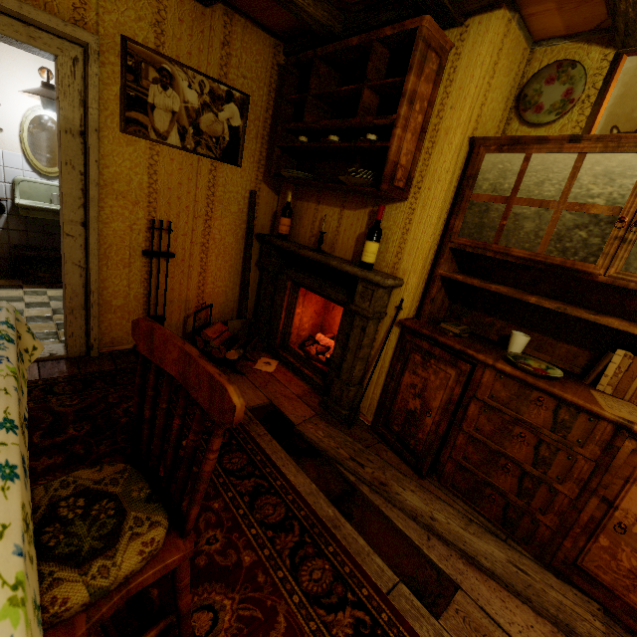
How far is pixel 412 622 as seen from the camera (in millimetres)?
1366

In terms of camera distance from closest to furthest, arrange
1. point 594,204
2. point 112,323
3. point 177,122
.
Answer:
1. point 594,204
2. point 177,122
3. point 112,323

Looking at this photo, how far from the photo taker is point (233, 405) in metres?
0.76

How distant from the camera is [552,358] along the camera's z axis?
2.07 metres

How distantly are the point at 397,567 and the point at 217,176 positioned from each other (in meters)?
3.14

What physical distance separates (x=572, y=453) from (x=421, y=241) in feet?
4.86

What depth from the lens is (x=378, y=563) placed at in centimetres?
157

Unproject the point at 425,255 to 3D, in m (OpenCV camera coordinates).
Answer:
(0.75, -0.44, 2.22)

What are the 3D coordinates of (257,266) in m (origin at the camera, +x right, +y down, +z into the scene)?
(-0.68, -0.58, 3.52)

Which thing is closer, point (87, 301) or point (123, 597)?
point (123, 597)

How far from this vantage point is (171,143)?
8.42ft

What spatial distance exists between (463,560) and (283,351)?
2.29 metres

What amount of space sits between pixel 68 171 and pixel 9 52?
2.88 meters

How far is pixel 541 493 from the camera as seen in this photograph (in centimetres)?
176

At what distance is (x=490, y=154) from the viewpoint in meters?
1.97

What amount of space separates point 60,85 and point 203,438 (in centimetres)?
246

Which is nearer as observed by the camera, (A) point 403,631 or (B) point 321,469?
(A) point 403,631

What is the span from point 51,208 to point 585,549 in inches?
223

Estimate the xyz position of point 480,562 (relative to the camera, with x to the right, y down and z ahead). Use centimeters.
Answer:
(84, 127, 165)

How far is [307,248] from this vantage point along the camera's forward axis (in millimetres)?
2924

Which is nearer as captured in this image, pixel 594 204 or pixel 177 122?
pixel 594 204

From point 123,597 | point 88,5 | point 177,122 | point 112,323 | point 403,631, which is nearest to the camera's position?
point 123,597

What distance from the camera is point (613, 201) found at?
5.03 ft
